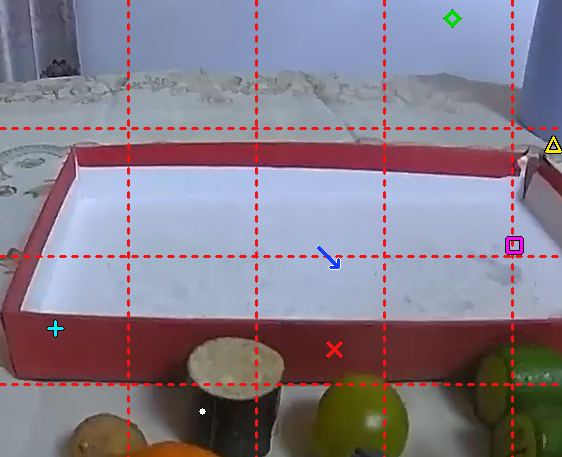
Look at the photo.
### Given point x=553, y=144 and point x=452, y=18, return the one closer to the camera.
Point x=553, y=144.

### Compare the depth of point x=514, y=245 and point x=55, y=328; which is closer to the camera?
Point x=55, y=328.

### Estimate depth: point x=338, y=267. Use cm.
About 34.0 cm.

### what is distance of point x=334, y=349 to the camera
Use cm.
About 24.7 cm.

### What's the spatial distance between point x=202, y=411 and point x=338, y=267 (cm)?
About 15.0 cm.

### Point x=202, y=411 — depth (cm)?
About 20.7 cm.

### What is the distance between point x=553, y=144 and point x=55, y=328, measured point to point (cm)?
About 52.0 cm.

